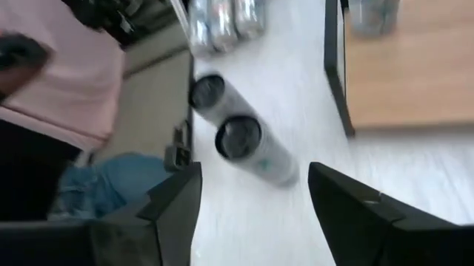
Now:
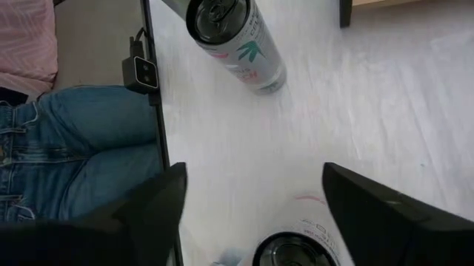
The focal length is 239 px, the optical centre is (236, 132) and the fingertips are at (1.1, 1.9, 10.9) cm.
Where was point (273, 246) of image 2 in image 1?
out of view
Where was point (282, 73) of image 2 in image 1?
[294, 170]
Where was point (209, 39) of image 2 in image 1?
[232, 155]
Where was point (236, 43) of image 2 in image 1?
[252, 159]
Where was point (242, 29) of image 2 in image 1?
[256, 150]
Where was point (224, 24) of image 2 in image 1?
[244, 145]
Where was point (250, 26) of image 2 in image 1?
[263, 147]
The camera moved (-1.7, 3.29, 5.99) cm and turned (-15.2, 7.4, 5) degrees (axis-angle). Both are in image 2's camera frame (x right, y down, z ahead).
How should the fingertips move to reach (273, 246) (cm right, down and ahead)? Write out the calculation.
In image 1: out of view, so can't triangulate
Depth: about 15.5 cm
Right of the camera = (x - centre x) * depth / focal length = (273 - 236) * 15.5 / 239 = 2.4 cm
Down from the camera = (y - centre y) * depth / focal length = (246 - 132) * 15.5 / 239 = 7.4 cm
Offset = (right, down, depth) - fingertips = (2.4, 7.4, 15.5) - (1.1, 1.9, 10.9) = (1.3, 5.5, 4.6) cm
Between the fingers? no
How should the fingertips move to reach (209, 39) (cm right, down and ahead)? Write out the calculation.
In image 1: (232, 155)
Lens distortion: small
With the camera's turn undone = (232, 155) rotated by (15.2, -7.4, -5) degrees = (200, 93)
Parallax in y = 93 - 39 = 54 px
Pixels from centre = 93 - 132 = -39 px
Depth = (focal length * move down - pixels from centre * move ahead) / parallax = (239 * 3.29 - (-39) * 5.99) / 54 = (786.31 - (-233.61)) / 54 = 1019.92 / 54 = 18.9 cm
Right of the camera = (x - centre x) * depth / focal length = (209 - 236) * 18.9 / 239 = -2.1 cm
Down from the camera = (y - centre y) * depth / focal length = (39 - 132) * 18.9 / 239 = -7.4 cm
Offset = (right, down, depth) - fingertips = (-2.1, -7.4, 18.9) - (1.1, 1.9, 10.9) = (-3.2, -9.3, 8.0) cm
Between the fingers? no
